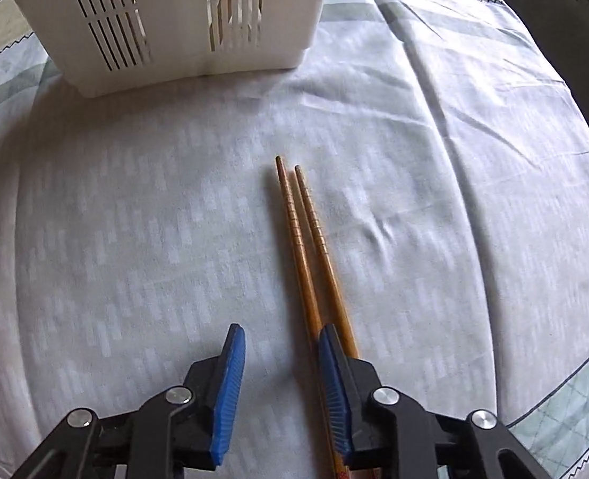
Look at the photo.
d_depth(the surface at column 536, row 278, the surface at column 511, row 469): 11.1 centimetres
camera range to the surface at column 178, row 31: 12.1 centimetres
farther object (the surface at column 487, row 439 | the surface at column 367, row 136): The surface at column 367, row 136
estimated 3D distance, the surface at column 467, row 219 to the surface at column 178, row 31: 17.2 centimetres
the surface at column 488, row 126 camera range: 17.9 centimetres
